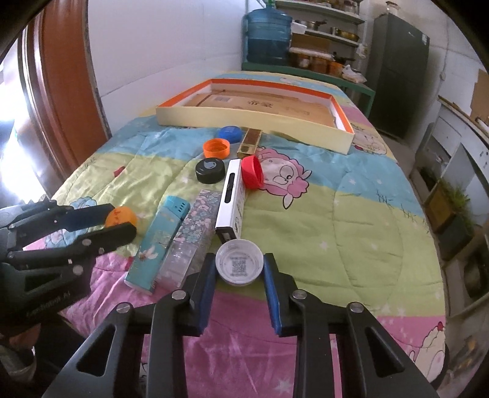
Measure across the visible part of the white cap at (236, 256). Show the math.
True size: about 3.1 cm
Edges: (228, 240), (251, 283)
Size in the image = sqrt((251 - 228)^2 + (283 - 240)^2) = 49 px
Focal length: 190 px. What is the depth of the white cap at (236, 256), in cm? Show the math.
Distance = focal length * true size / size in the image = 190 * 3.1 / 49 = 12.0 cm
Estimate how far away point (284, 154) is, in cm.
21.4
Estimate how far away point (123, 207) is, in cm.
14.2
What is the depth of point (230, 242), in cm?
12.0
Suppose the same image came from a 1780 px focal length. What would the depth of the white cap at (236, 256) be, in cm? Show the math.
Distance = focal length * true size / size in the image = 1780 * 3.1 / 49 = 112.6 cm
